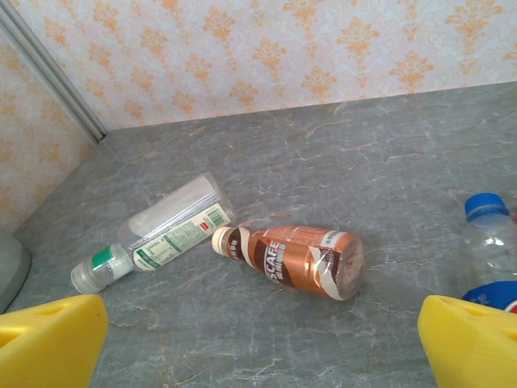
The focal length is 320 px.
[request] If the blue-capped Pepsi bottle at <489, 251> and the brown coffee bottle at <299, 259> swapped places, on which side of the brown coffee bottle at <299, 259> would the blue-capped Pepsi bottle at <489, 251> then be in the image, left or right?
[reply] left
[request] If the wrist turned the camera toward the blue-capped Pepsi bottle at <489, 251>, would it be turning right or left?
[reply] right
